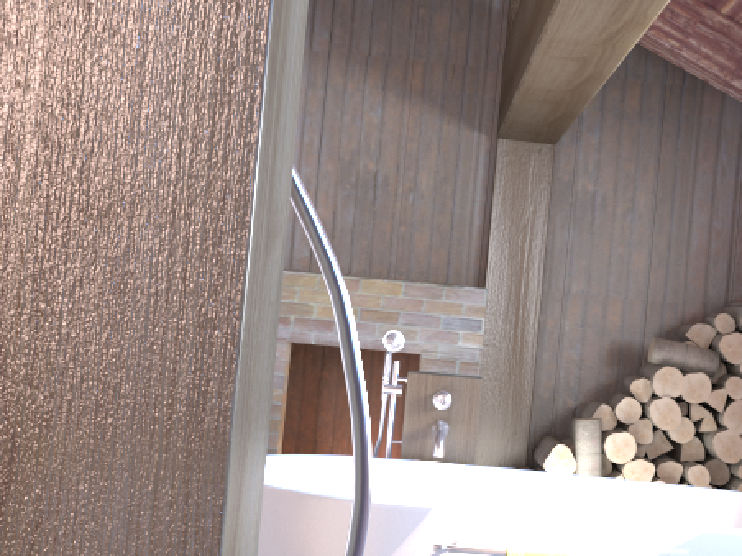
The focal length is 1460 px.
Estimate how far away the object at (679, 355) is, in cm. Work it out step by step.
Endpoints: (648, 352), (721, 361)
Real span ≈ 31.7 cm
Span in the image = √((721 − 648)² + (361 − 352)²) = 74 px
Distance from the camera = focal length × real span ÷ span in the image = 1460 × 31.7 ÷ 74 = 625.4 cm
